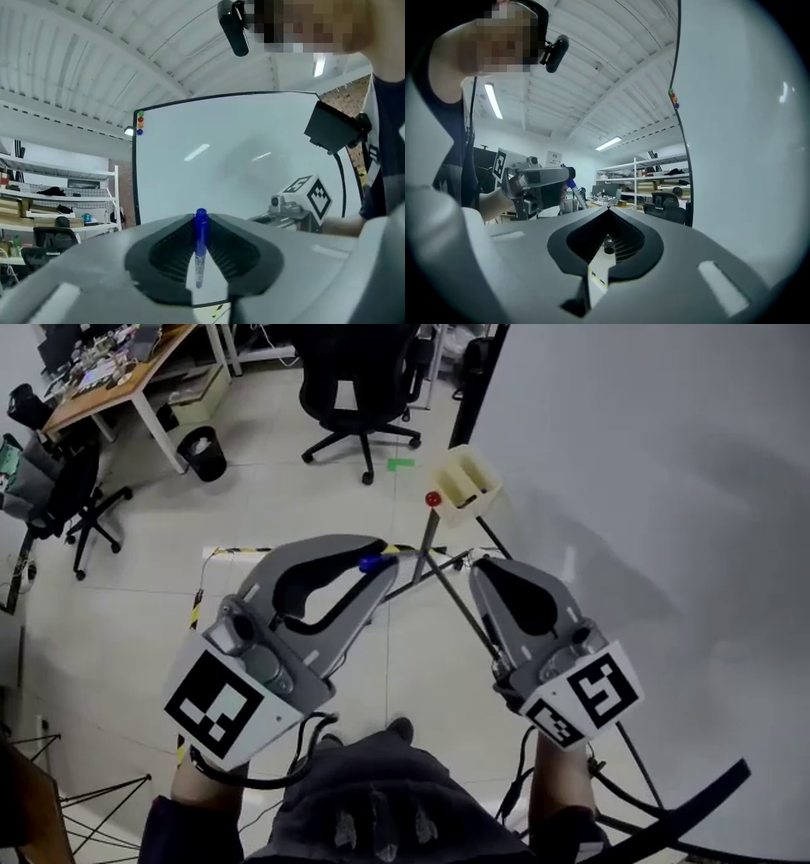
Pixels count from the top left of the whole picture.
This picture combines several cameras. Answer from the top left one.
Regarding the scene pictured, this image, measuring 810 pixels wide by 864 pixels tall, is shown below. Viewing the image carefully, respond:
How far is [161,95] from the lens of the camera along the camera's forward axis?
67.24 inches

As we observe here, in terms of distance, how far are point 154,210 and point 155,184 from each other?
9.5cm

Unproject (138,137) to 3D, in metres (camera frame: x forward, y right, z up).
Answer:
(0.486, -0.277, 0.105)

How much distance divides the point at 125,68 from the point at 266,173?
183.0 cm

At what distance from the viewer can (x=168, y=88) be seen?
143.6 cm

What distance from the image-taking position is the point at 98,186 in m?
2.772

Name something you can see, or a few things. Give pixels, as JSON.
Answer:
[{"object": "blue marker", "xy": [200, 245]}]

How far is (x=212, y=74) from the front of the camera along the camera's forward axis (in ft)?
5.130

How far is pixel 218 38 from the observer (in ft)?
3.403

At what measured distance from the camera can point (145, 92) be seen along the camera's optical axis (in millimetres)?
1563

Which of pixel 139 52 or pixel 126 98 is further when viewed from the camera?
pixel 126 98

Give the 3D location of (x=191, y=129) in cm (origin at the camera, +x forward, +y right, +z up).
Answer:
(50.3, -4.6, 13.9)

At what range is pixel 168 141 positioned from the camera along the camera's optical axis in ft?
1.593

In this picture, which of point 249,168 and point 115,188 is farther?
point 115,188

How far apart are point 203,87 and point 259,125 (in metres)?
1.634

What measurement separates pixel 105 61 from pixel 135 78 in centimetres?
45.1

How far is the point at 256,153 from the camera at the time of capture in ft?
1.582

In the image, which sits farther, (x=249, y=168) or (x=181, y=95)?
(x=181, y=95)
